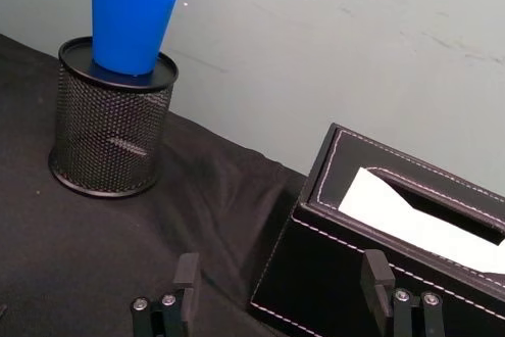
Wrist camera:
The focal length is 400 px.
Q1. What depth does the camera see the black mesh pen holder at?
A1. 10.9 in

